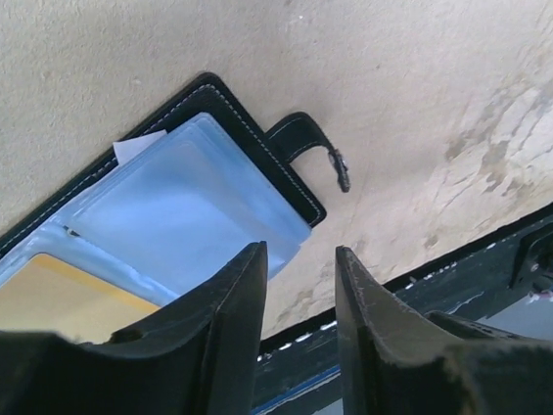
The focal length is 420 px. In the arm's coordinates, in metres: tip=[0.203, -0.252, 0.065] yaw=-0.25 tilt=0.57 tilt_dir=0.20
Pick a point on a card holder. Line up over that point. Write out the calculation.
Card holder: pixel (210, 192)
Where the gripper would land: (248, 186)
Offset right in the image ≈ -0.016 m
Offset up in the image ≈ 0.002 m
Image right, in the arm's axes = (cos(yaw), sin(yaw)) = (cos(-0.25), sin(-0.25)) = (0.969, -0.247)
Image up, in the arm's axes = (-sin(yaw), cos(yaw)) = (0.247, 0.969)
Move = offset right · image right + offset up · image up = -0.016 · (0.969, -0.247) + 0.002 · (0.247, 0.969) = (-0.015, 0.006) m
Goal = tip + move = (0.203, -0.252) + (-0.015, 0.006) = (0.188, -0.246) m
Length of the move = √((-0.015)² + 0.006²) = 0.016 m
Lined up to begin with (within 0.02 m)? 0.016 < 0.02, so yes
